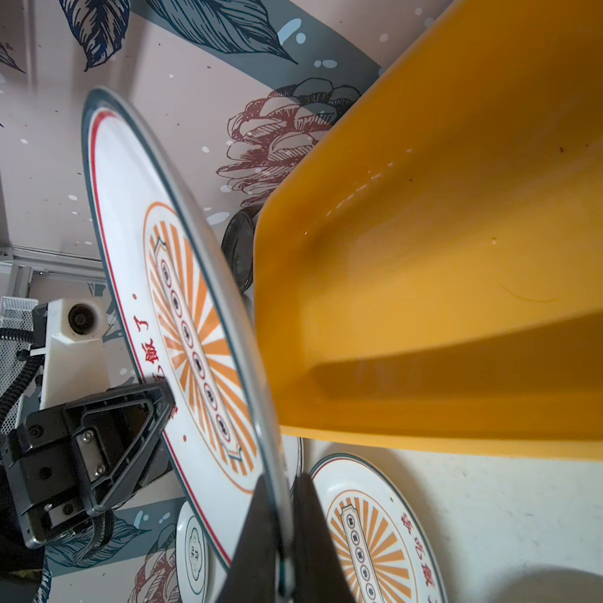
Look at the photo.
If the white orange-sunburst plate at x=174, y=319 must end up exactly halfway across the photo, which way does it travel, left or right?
right
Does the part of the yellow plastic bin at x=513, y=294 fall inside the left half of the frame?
no
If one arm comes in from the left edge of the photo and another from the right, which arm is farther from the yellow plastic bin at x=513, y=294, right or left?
left
